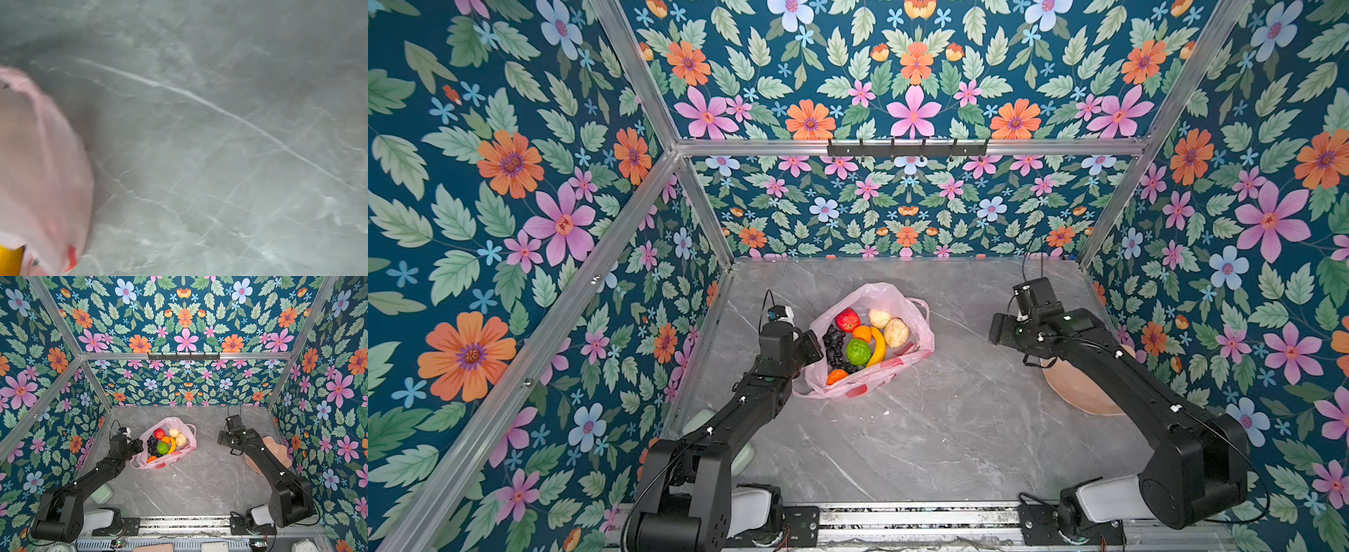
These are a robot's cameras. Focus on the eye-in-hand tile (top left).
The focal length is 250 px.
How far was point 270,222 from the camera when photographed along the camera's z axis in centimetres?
22.5

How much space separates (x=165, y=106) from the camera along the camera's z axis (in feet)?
0.938

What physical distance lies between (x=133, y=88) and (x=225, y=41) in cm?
11.0

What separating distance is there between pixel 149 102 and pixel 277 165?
15.0 cm

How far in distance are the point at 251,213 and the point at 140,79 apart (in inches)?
7.07

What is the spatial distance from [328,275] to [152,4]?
0.316 metres

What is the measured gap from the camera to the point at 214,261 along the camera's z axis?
0.244 metres

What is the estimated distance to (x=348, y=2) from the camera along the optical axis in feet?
0.708

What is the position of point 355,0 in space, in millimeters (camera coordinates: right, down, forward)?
(159, -122, 213)

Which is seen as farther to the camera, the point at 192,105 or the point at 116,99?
the point at 116,99

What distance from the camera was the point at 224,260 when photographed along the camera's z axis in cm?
24.0

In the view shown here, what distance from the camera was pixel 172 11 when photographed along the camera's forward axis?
0.295 m

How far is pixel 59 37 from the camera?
0.354m

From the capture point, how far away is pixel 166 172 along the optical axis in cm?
27.7

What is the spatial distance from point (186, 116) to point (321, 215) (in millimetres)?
162

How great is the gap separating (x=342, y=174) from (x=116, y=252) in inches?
9.56

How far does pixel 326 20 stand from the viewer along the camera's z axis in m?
0.223

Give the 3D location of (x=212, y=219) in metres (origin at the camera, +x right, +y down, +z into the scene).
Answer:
(0.029, 0.076, 0.250)

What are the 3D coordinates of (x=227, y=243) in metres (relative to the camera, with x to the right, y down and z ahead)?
(0.042, 0.096, 0.241)

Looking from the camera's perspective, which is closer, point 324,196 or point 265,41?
point 324,196

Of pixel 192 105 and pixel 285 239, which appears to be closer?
pixel 285 239

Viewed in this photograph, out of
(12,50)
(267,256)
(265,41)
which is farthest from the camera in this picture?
(12,50)

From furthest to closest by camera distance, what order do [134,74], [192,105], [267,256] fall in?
[134,74]
[192,105]
[267,256]
